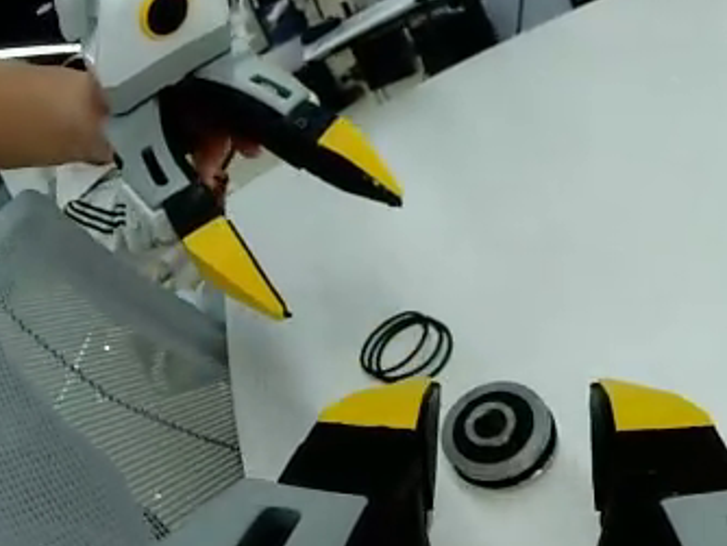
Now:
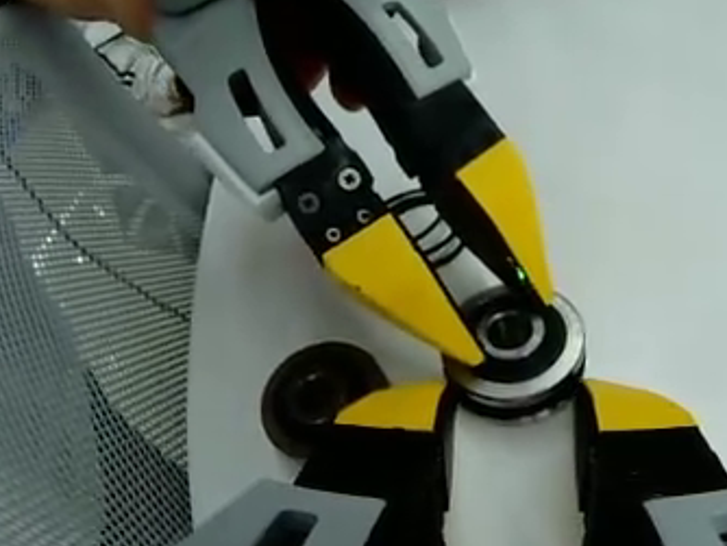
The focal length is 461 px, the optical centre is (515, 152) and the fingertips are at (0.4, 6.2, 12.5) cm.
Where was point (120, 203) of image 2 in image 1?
[138, 349]
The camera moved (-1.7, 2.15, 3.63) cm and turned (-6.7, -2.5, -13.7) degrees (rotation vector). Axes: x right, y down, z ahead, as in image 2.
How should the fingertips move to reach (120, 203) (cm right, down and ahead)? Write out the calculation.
Match in image 1: (138, 349)
Lens distortion: too large to triangulate
Depth by eye ≈ 20.8 cm
Right of the camera ≈ -24.6 cm
Down from the camera ≈ 3.1 cm
Offset = (right, down, depth) - fingertips = (-24.6, 3.1, 20.8) - (0.4, 6.2, 12.5) = (-25.0, -3.1, 8.3) cm
If I closed now, would that point be between the fingertips? no
